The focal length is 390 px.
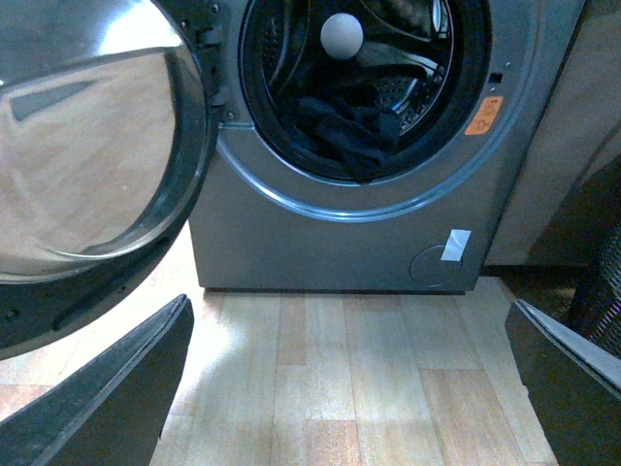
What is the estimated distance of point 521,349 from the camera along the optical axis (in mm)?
94

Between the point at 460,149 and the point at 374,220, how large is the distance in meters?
0.207

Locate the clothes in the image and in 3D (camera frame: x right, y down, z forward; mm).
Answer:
[344,136], at (62, -180, 684)

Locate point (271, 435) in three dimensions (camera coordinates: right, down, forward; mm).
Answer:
(-63, 320, 627)

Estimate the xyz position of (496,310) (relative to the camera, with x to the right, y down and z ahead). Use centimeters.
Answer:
(42.0, 16.1, 87.0)

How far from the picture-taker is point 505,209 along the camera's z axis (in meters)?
0.766

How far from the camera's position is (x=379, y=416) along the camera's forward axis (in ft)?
2.172

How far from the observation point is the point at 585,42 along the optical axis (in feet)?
1.862

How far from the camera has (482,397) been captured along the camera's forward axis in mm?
699

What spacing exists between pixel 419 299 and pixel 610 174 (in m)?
0.440

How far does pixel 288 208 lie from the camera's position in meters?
0.755

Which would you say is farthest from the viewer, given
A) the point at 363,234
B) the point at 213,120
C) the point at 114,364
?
the point at 363,234

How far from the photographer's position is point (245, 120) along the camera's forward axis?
25.69 inches

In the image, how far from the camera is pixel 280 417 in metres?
0.653

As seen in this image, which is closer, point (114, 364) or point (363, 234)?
point (114, 364)

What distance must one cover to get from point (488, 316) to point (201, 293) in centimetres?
64.3

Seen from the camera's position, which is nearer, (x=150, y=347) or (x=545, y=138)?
(x=150, y=347)

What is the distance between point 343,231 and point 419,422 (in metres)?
0.375
